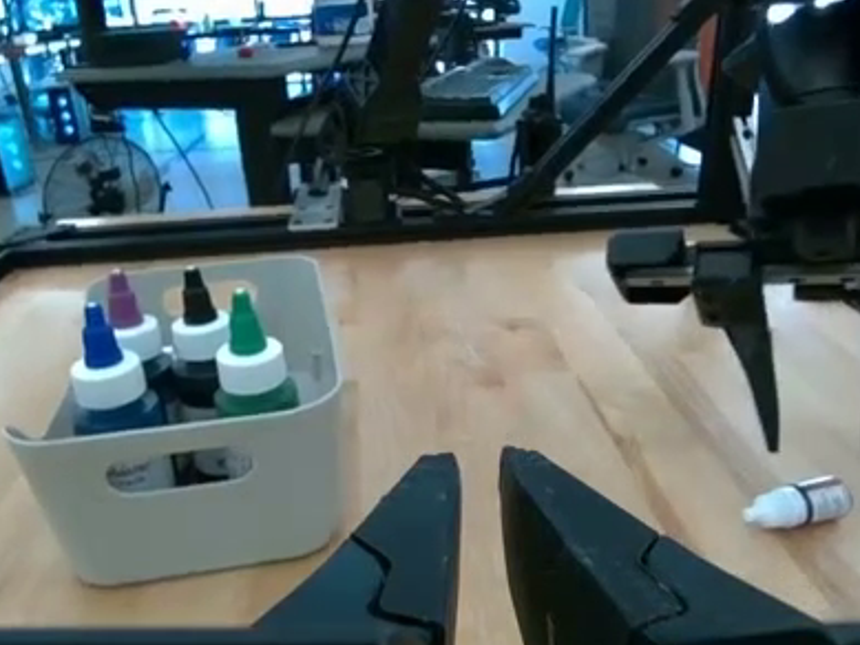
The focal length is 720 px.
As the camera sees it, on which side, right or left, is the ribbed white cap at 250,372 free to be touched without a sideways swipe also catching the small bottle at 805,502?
left

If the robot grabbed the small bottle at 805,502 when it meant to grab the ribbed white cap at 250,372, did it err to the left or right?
right

